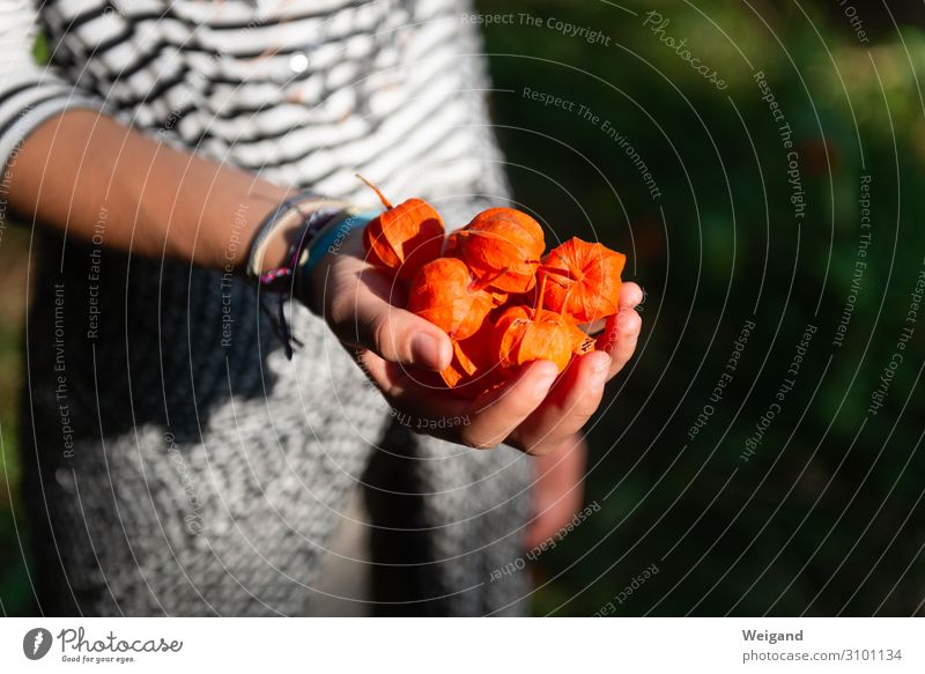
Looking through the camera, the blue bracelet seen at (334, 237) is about 55.2 cm away.
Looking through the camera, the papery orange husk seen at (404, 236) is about 53.5 cm away.
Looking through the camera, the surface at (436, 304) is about 51.9 cm away.
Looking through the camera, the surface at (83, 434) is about 62.3 cm away.
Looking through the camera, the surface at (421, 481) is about 68.7 cm away.
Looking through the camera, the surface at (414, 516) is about 70.8 cm away.
